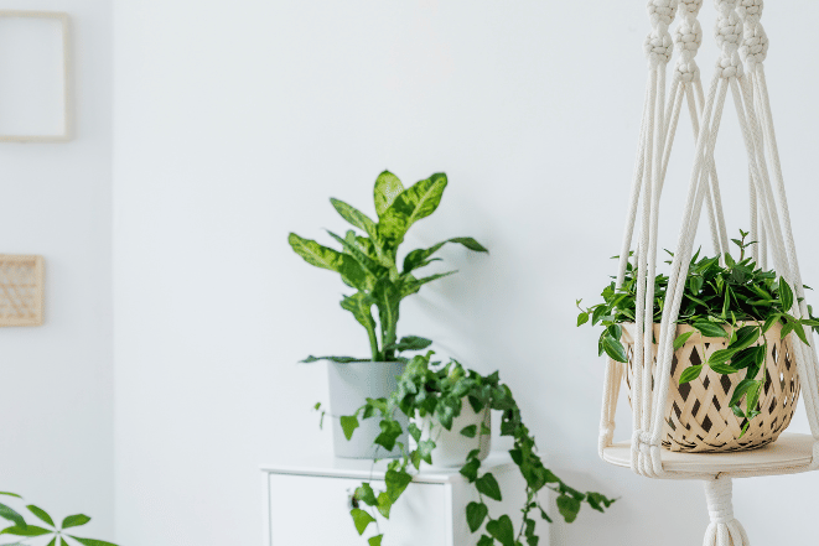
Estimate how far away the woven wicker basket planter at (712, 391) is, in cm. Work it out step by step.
Opposite edges: (668, 388), (800, 388)
True size ~ 14.2 cm
Size in pixels = 800 - 668 = 132 px
Focal length ~ 1060 px
Depth = focal length * true size / size in pixels = 1060 * 14.2 / 132 = 114.0 cm
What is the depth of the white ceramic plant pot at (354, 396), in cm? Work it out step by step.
Opposite edges: (366, 361), (366, 458)
True size ~ 19.1 cm
Size in pixels = 458 - 361 = 97 px
Depth = focal length * true size / size in pixels = 1060 * 19.1 / 97 = 208.7 cm
